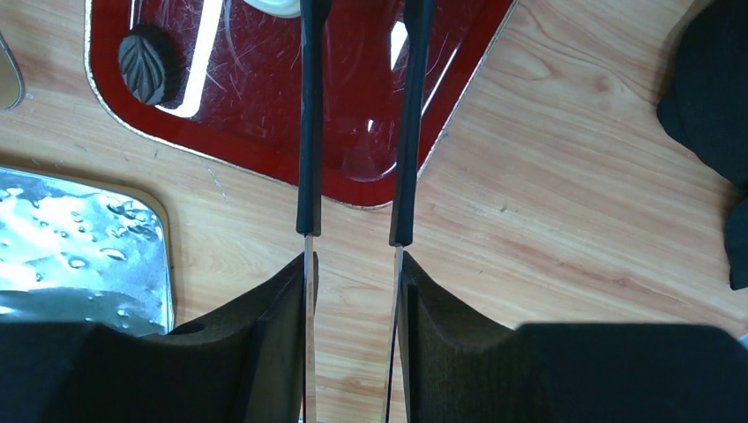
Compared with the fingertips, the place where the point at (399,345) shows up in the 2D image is lower.
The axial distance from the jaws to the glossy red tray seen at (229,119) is 8.8 cm.
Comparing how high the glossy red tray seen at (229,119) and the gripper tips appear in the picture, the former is higher.
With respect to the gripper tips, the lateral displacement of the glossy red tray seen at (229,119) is 7.1 cm left.
